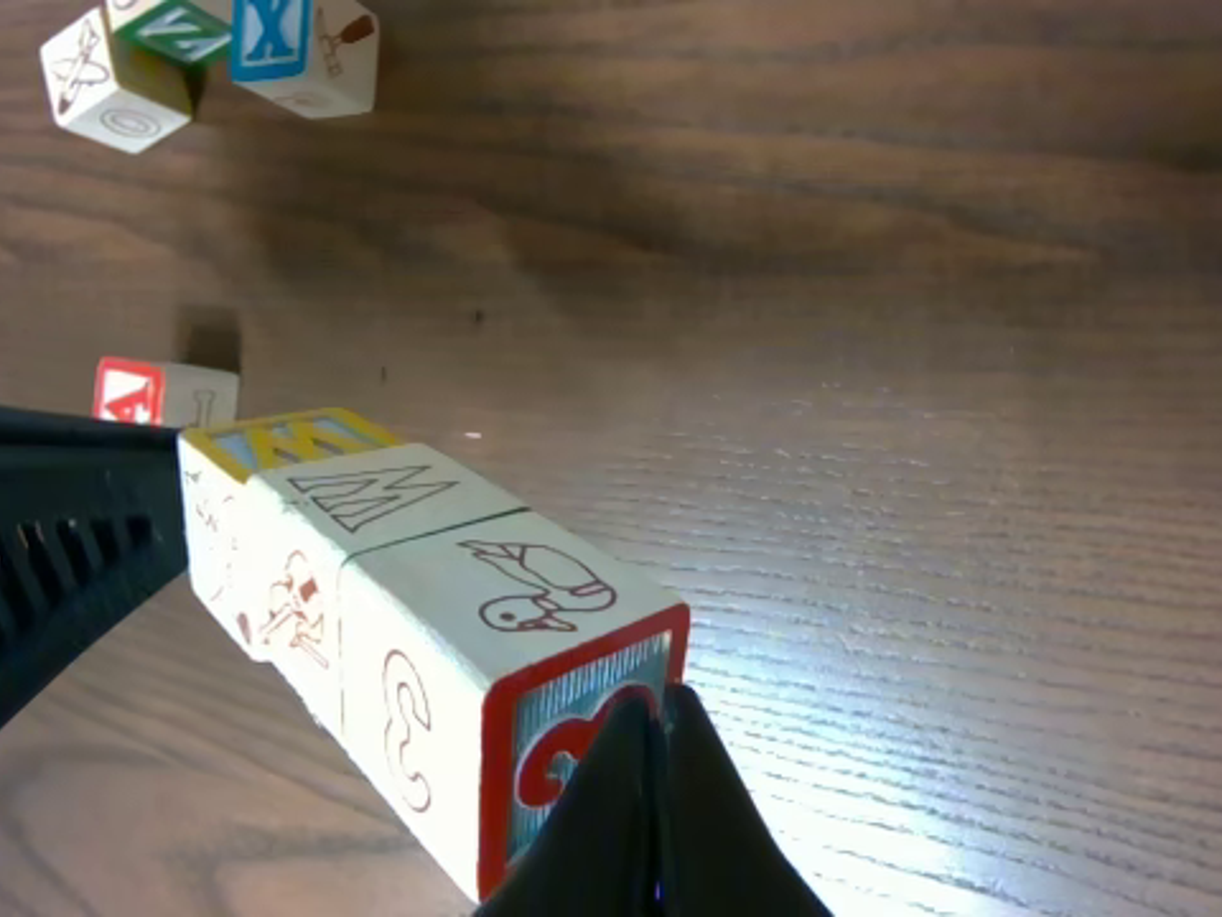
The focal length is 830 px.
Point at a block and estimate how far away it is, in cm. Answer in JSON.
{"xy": [120, 103], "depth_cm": 26.8}
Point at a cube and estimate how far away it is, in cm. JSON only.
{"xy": [148, 393], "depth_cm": 25.5}
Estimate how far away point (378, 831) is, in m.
0.263
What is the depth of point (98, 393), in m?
0.263
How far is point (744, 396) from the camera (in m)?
0.217
